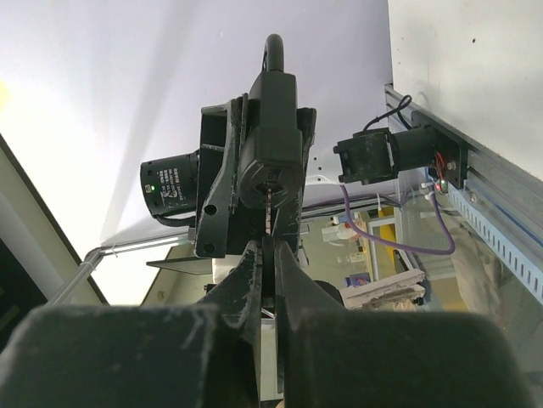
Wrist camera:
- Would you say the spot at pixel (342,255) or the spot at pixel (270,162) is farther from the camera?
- The spot at pixel (342,255)
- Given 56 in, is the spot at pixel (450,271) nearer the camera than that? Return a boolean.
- True
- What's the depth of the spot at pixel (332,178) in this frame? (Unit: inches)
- ~21.0 in
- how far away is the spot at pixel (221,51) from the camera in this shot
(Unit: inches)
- ~29.7 in
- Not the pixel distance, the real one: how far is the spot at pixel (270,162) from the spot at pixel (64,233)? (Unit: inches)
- ~97.2 in
